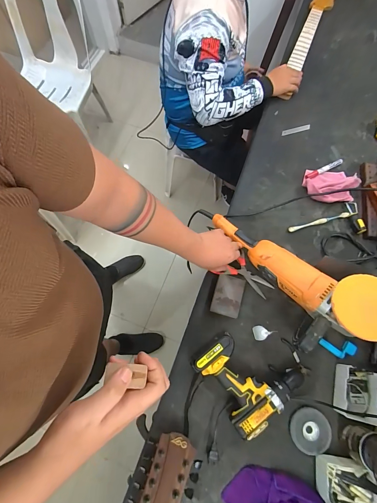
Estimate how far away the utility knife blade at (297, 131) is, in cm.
84.0
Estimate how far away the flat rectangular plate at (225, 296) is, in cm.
66.5
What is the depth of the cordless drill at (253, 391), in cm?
58.3
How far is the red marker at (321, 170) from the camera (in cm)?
78.5
